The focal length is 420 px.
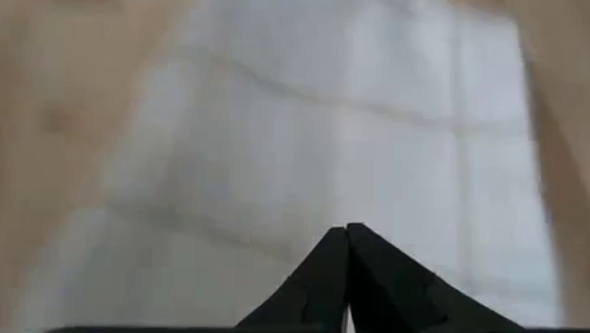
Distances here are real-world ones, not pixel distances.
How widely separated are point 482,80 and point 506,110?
0.026m

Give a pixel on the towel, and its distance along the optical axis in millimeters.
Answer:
[325,127], 245 millimeters

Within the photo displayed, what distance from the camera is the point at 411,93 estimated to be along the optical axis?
261 millimetres

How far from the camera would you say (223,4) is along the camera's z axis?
0.285 m

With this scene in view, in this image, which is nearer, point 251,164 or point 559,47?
point 251,164

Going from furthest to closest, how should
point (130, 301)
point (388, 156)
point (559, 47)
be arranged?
point (559, 47) → point (388, 156) → point (130, 301)

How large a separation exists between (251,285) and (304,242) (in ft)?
0.110

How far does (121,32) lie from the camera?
26.7cm

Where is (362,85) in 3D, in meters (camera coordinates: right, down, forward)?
(0.043, -0.050, 0.261)

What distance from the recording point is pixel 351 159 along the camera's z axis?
23.5cm

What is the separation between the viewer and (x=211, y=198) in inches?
8.63

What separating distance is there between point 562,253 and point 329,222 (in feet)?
0.421

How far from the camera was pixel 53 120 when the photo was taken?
234mm

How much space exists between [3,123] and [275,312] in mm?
234

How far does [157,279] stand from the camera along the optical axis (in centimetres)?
19.9

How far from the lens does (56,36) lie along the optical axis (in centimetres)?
26.2

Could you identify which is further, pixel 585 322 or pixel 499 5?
pixel 499 5

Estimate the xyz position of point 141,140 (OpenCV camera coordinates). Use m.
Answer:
(-0.084, -0.014, 0.232)
